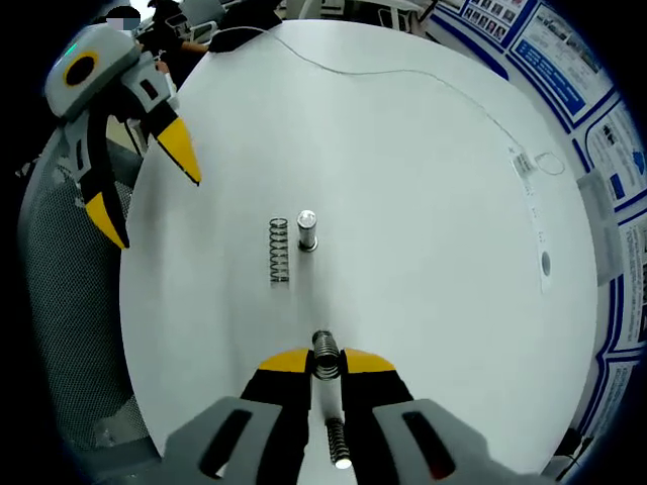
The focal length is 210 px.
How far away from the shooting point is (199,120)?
0.668 feet

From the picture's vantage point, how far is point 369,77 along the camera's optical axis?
0.803 feet

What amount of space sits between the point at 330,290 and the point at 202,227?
130 millimetres

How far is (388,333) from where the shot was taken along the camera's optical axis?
16.9 centimetres

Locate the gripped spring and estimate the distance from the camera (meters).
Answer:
[324, 354], 0.111 meters

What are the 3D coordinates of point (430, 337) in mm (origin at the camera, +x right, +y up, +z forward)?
(96, -82, 170)

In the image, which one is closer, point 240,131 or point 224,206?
point 224,206

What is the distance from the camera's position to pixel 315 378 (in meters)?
0.155

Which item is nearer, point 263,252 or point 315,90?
point 263,252

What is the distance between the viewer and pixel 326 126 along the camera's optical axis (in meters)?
0.211

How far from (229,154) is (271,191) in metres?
0.071

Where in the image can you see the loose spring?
(278, 250)

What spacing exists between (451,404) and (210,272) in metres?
0.277

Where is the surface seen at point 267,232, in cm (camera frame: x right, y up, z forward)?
(-5.1, 1.5, 17.9)

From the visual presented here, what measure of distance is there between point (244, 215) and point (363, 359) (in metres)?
0.153

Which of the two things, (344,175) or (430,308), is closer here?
(430,308)

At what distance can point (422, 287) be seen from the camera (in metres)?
0.180

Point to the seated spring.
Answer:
(336, 443)

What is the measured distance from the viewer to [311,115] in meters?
0.214

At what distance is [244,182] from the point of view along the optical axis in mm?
188

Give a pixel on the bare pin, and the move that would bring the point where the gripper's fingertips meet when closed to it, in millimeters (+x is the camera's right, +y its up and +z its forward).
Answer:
(308,230), offset (-15, 73, 2)
